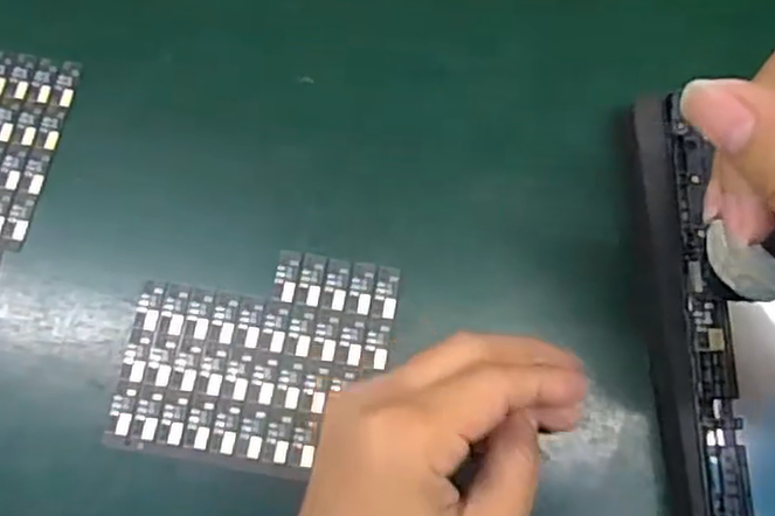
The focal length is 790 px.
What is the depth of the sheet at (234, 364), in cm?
30.4
